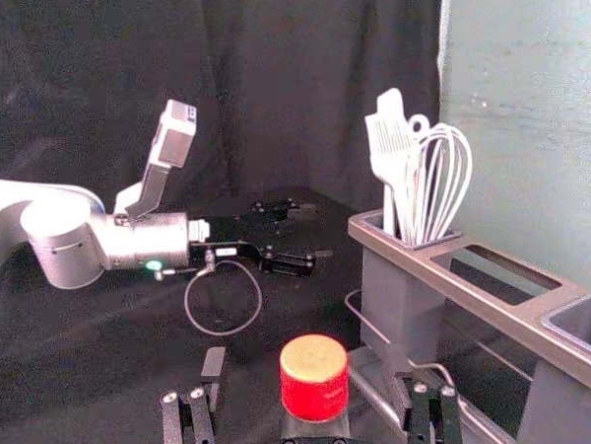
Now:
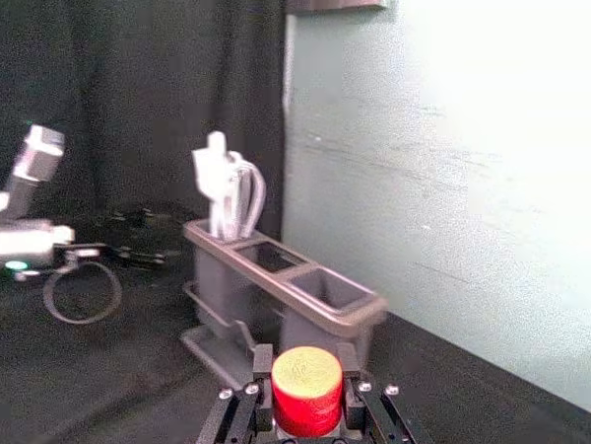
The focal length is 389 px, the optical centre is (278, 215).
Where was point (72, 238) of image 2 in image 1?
[208, 234]
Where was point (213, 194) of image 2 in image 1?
[386, 176]
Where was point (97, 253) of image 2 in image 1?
[236, 252]
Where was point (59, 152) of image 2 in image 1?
[191, 131]
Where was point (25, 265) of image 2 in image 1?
[160, 265]
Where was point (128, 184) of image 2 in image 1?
[260, 168]
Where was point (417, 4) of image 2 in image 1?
out of view
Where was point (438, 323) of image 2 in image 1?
out of view
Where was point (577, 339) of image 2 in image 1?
out of view
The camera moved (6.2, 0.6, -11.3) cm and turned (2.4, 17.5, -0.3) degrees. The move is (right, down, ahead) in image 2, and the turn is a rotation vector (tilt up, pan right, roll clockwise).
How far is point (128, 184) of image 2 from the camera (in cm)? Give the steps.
In image 1: (260, 168)
Lens distortion: small
Without the rotation = (260, 168) rotated by (-2.4, -17.5, 0.3) degrees = (136, 182)
Parallax in x = 136 - 128 = 8 px, too small to triangulate
Depth by eye ≈ 94.5 cm
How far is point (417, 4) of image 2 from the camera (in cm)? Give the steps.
In image 1: out of view, so can't triangulate
Depth by eye ≈ 75.6 cm
